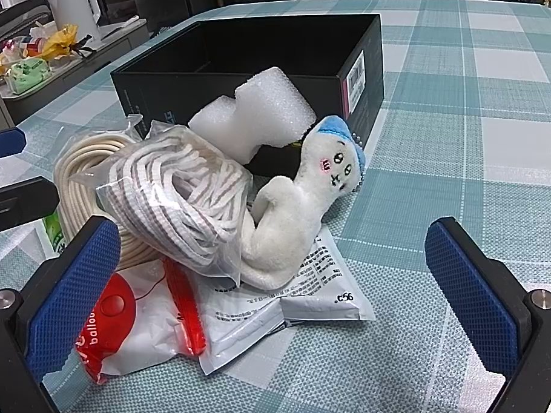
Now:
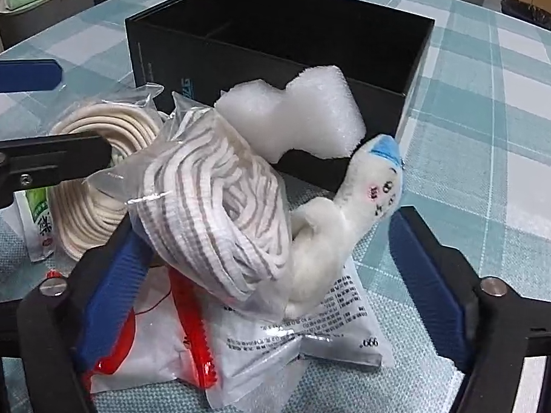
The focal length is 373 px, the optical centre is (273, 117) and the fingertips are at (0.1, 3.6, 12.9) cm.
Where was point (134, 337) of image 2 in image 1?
[134, 320]
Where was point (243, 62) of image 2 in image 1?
[208, 85]
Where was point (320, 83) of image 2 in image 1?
[259, 81]
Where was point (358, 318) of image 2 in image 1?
[333, 279]
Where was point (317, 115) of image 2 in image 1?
[262, 109]
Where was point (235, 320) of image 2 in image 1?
[222, 298]
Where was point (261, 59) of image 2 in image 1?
[221, 78]
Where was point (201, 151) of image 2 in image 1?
[160, 151]
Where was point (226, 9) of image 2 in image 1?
[202, 51]
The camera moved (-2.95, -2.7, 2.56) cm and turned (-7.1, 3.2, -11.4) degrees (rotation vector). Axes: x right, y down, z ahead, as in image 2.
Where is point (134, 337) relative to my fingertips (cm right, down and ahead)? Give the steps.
In image 1: (134, 320)
Lens distortion: too large to triangulate
Estimated depth ≈ 11.4 cm
Right of the camera ≈ -5.2 cm
Down from the camera ≈ 8.2 cm
From the fingertips = (right, down, depth) - fingertips = (-5.2, 8.2, 11.4) - (0.1, 3.6, 12.9) = (-5.3, 4.6, -1.5) cm
Between the fingers? no
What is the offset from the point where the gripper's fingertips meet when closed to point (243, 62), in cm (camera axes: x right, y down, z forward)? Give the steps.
In image 1: (208, 85)
Lens distortion: small
With the camera's turn undone = (208, 85) rotated by (7.1, -3.2, 11.4) degrees = (197, 23)
Parallax in x = 197 - 243 = -46 px
Pixels from centre = 197 - 273 = -76 px
Depth = (focal length × move right - pixels from centre × move ahead) / parallax = (373 × (-2.95) - (-76) × 2.56) / (-46) = (-1100.35 - (-194.56)) / (-46) = -905.79 / (-46) = 19.7 cm
Right of the camera = (x - centre x) × depth / focal length = (243 - 273) × 19.7 / 373 = -1.6 cm
Down from the camera = (y - centre y) × depth / focal length = (62 - 117) × 19.7 / 373 = -2.9 cm
From the fingertips = (right, down, depth) - fingertips = (-1.6, -2.9, 19.7) - (0.1, 3.6, 12.9) = (-1.7, -6.5, 6.8) cm
Between the fingers? no
